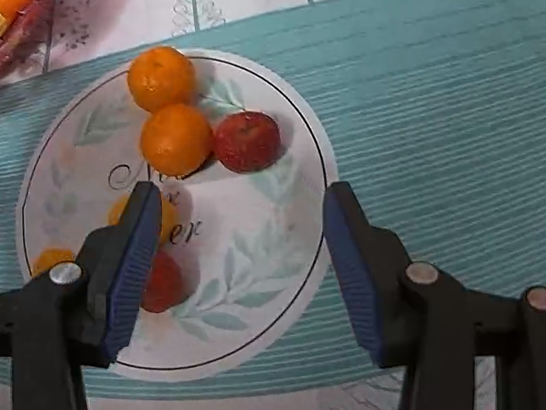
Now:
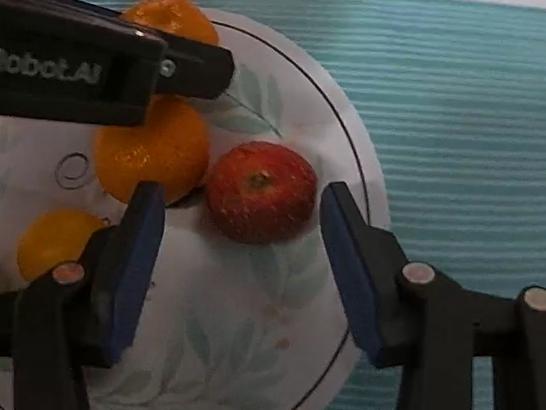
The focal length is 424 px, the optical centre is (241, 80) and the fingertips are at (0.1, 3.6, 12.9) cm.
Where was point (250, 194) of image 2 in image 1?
[242, 137]
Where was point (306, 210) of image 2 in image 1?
[277, 140]
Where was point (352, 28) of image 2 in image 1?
[272, 35]
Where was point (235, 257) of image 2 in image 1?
[243, 184]
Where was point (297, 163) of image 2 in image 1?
[264, 116]
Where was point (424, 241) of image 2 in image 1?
[362, 166]
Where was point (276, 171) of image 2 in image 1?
[254, 120]
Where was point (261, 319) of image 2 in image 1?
[273, 215]
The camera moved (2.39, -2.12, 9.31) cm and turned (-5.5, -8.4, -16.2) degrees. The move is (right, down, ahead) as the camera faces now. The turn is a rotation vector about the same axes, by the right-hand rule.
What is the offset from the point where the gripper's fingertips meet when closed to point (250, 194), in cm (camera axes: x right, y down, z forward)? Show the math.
Match in image 1: (242, 137)
Lens distortion: small
With the camera's turn undone = (242, 137) rotated by (5.5, 8.4, 16.2) degrees = (293, 104)
Disparity in y = 104 − 194 = -90 px
Pixels from centre = 104 − 80 = 24 px
Depth = (focal length × move down − pixels from centre × move ahead) / disparity = (424 × (-2.12) − 24 × 9.31) / (-90) = (-898.88 − 223.44) / (-90) = -1122.32 / (-90) = 12.5 cm
Right of the camera = (x − centre x) × depth / focal length = (250 − 241) × 12.5 / 424 = 0.3 cm
Down from the camera = (y − centre y) × depth / focal length = (194 − 80) × 12.5 / 424 = 3.4 cm
Offset = (right, down, depth) − fingertips = (0.3, 3.4, 12.5) − (0.1, 3.6, 12.9) = (0.2, -0.2, -0.4) cm
Between the fingers? yes
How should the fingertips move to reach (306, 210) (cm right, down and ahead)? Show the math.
Match in image 1: (277, 140)
Lens distortion: small
With the camera's turn undone = (277, 140) rotated by (5.5, 8.4, 16.2) degrees = (327, 117)
Disparity in y = 117 − 210 = -93 px
Pixels from centre = 117 − 80 = 37 px
Depth = (focal length × move down − pixels from centre × move ahead) / disparity = (424 × (-2.12) − 37 × 9.31) / (-93) = (-898.88 − 344.47) / (-93) = -1243.35 / (-93) = 13.4 cm
Right of the camera ≈ 2.1 cm
Down from the camera ≈ 4.3 cm
Offset = (right, down, depth) − fingertips = (2.1, 4.3, 13.4) − (0.1, 3.6, 12.9) = (2.0, 0.7, 0.5) cm
Between the fingers? maybe
